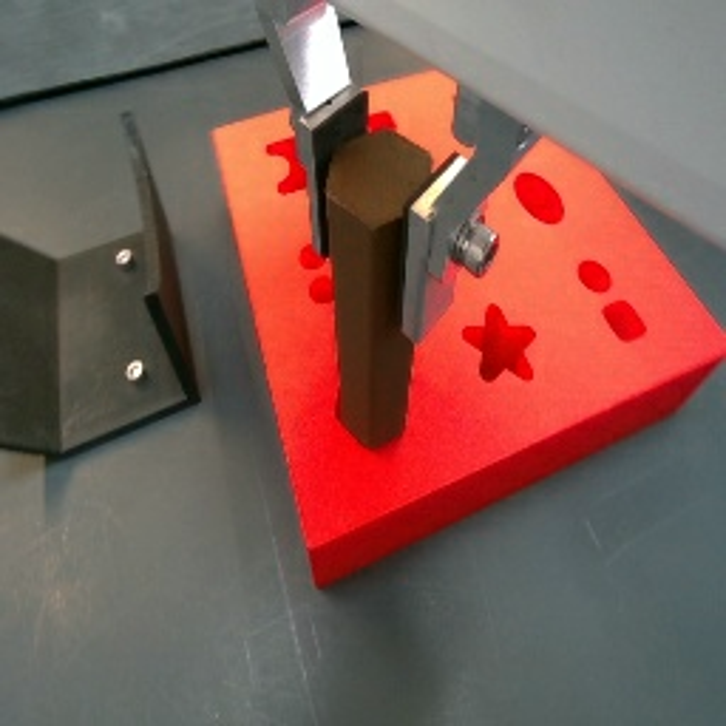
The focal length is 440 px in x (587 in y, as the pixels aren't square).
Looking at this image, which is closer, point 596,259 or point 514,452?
point 514,452

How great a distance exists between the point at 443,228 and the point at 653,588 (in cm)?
20.0

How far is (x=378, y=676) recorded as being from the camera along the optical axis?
0.202m

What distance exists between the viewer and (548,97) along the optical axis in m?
0.068

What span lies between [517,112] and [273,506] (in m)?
0.199

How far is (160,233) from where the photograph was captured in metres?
0.262

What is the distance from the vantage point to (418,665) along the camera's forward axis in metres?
0.204

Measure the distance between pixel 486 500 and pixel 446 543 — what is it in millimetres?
26

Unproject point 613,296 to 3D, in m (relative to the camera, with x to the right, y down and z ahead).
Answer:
(0.140, -0.027, 0.237)

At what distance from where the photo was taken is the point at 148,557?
224mm

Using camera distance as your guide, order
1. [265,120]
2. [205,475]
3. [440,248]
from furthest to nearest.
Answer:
[265,120], [205,475], [440,248]

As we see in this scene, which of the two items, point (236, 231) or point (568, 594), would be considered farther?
point (236, 231)

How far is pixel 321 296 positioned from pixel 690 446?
22.3 centimetres

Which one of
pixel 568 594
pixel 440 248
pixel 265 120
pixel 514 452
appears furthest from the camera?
pixel 265 120

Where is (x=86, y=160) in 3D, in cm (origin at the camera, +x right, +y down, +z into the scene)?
(-22.0, -12.5, 35.9)

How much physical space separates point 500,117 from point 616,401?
15.9cm

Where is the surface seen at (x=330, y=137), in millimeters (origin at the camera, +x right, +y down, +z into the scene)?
(-7, -51, 133)

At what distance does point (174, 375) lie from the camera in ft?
0.865

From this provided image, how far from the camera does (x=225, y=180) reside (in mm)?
276

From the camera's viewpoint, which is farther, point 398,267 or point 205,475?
point 205,475

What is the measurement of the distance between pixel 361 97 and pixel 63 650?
0.224m

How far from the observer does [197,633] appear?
8.21 inches

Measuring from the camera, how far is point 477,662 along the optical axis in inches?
8.06
